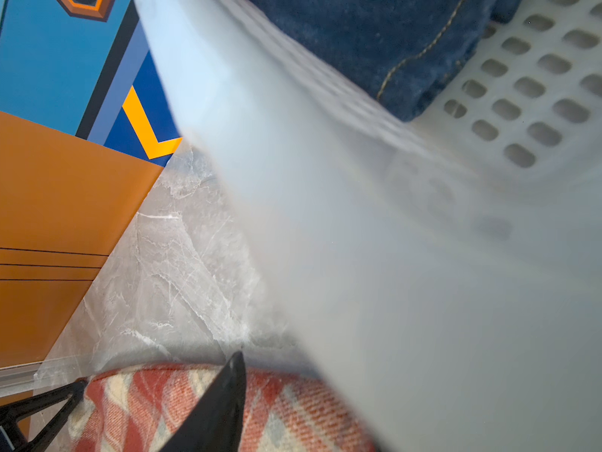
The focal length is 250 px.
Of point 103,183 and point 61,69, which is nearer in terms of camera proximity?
point 61,69

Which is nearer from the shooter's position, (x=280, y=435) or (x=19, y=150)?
(x=280, y=435)

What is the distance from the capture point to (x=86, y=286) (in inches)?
18.74

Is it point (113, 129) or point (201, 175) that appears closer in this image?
point (201, 175)

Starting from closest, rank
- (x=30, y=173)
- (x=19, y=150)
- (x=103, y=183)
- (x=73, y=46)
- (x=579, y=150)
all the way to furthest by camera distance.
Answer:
(x=579, y=150)
(x=73, y=46)
(x=19, y=150)
(x=30, y=173)
(x=103, y=183)

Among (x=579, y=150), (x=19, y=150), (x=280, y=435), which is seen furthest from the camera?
(x=19, y=150)

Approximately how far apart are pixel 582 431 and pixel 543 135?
3.58 inches

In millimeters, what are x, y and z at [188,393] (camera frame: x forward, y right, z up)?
(175, -75, -105)

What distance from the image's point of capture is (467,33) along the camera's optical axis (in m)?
0.086

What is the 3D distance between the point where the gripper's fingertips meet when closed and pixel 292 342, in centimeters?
5.9

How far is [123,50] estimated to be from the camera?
24.3 cm

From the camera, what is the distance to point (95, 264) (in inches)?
17.44

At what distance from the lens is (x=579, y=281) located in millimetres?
82

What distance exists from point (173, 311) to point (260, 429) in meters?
0.141

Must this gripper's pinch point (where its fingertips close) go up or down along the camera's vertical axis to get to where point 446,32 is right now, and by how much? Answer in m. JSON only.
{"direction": "up", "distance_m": 0.112}

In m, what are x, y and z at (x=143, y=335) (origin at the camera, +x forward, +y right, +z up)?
(0.273, -0.165, -0.108)

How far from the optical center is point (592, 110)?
83 millimetres

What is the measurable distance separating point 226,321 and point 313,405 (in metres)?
0.089

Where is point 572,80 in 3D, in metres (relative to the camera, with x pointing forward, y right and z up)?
(0.087, 0.096, 0.048)

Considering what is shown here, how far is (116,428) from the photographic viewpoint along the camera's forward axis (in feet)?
0.810

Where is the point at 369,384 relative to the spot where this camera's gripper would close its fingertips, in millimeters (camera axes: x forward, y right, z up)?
(28, 33, -23)

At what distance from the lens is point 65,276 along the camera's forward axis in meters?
0.435

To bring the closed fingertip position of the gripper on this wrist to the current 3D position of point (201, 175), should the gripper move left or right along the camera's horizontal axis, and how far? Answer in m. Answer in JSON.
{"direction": "left", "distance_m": 0.098}

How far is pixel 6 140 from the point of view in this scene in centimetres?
26.0

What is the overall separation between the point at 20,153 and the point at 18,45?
11.0 cm

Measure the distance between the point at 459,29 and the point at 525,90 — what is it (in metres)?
0.036

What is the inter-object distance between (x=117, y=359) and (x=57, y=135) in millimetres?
244
